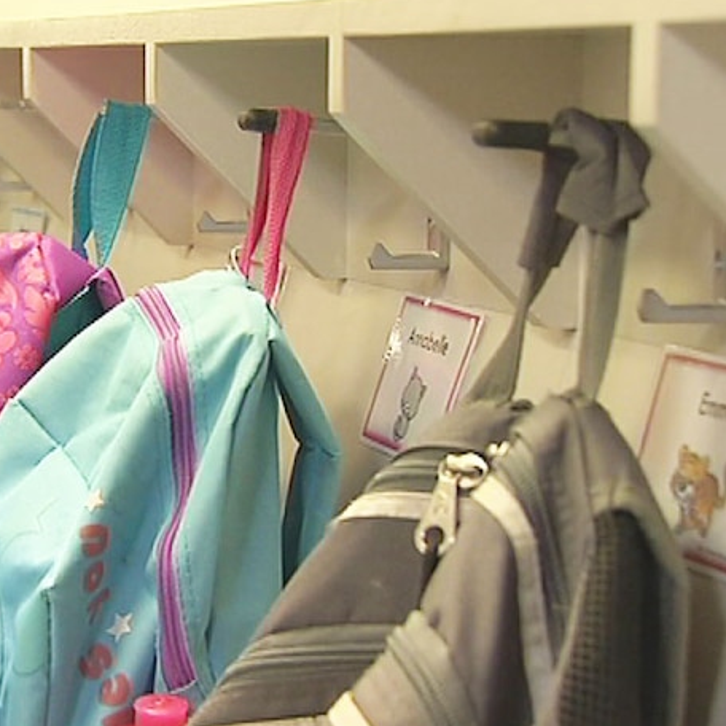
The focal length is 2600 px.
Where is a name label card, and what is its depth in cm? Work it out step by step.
Location: (718, 454)
Endpoints: (714, 575), (722, 359)
Size in pixels = sqrt((722 - 714)**2 + (575 - 359)**2) = 216 px
True size ~ 11.5 cm
Distance = focal length * true size / size in pixels = 2600 * 11.5 / 216 = 138.4 cm
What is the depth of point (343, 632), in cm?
137.4
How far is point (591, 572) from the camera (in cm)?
128.6
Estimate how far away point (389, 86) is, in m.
1.450
